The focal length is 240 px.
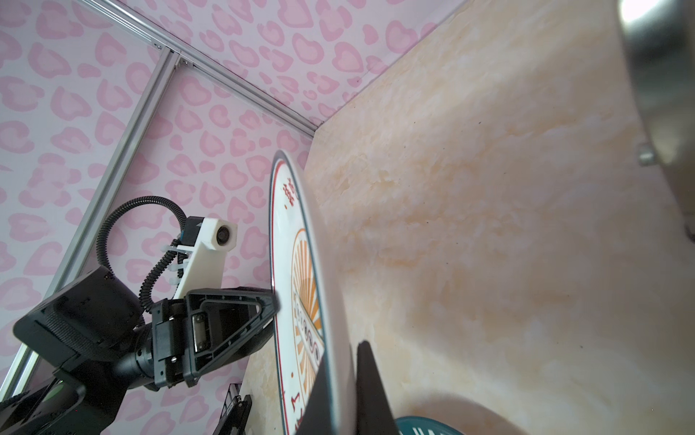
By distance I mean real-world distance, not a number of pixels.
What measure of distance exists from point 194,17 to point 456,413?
77.5cm

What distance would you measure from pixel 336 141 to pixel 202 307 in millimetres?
450

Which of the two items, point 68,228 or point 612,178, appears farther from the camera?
point 68,228

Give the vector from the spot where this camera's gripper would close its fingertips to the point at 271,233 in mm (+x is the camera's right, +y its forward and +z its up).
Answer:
(-59, 105, 40)

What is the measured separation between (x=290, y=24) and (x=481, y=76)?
398 millimetres

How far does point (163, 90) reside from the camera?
577 mm

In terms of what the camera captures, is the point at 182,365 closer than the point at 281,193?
No

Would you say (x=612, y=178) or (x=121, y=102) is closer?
(x=612, y=178)

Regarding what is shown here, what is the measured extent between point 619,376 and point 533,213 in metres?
0.103

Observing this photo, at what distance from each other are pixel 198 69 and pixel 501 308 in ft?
2.614

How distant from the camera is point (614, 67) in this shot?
6.96 inches

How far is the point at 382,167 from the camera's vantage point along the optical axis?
1.254 feet

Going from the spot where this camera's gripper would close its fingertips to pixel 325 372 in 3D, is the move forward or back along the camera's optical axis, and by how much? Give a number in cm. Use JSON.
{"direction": "back", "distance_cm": 3.2}

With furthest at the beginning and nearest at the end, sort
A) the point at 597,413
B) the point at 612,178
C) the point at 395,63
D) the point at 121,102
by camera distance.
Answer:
the point at 121,102, the point at 395,63, the point at 612,178, the point at 597,413

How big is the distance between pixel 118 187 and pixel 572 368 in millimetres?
755

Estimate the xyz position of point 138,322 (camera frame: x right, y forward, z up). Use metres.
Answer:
(-0.209, 0.245, -0.098)

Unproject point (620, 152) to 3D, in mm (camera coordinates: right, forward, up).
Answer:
(181, 160, 42)

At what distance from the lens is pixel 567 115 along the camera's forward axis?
0.630 ft

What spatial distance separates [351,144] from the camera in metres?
0.504

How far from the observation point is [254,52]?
22.78 inches

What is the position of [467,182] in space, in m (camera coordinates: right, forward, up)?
(0.125, 0.248, 0.035)

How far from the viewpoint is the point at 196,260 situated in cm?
25.3

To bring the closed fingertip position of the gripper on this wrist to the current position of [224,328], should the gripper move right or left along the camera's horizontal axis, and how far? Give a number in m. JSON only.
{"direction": "left", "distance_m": 0.109}

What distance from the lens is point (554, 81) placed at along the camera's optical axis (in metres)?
0.208

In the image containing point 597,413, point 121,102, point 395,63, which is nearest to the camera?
point 597,413

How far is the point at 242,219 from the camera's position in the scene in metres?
0.695

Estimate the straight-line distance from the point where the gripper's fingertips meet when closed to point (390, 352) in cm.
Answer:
19.3
